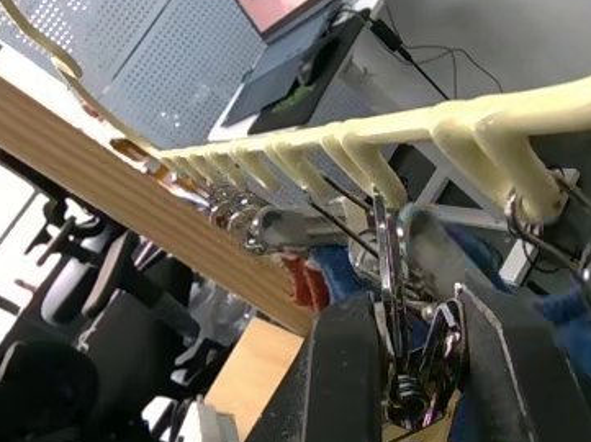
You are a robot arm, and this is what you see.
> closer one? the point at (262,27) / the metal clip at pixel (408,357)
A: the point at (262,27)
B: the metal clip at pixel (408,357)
B: the metal clip at pixel (408,357)
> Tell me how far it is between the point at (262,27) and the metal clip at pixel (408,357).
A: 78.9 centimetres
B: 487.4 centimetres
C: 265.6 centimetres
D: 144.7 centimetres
D: 144.7 centimetres
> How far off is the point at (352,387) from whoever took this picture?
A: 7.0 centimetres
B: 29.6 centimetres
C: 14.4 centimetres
A: 7.0 centimetres
